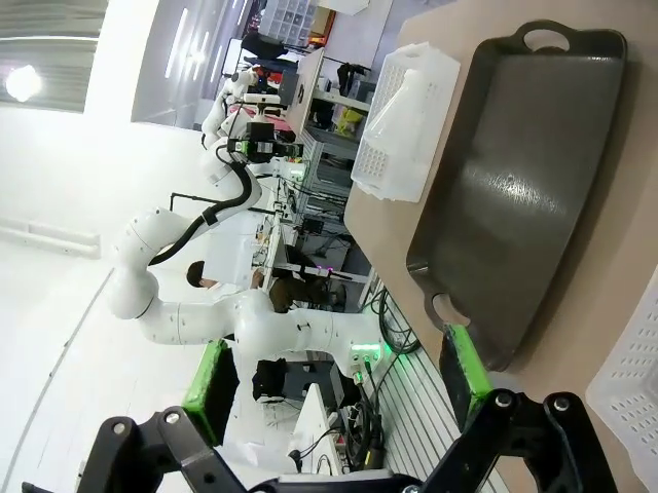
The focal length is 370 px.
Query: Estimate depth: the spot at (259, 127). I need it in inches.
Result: 28.0 in.
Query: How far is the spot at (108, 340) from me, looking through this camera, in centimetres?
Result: 285.1 cm.
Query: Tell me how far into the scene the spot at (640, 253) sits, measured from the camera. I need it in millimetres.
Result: 241 mm.
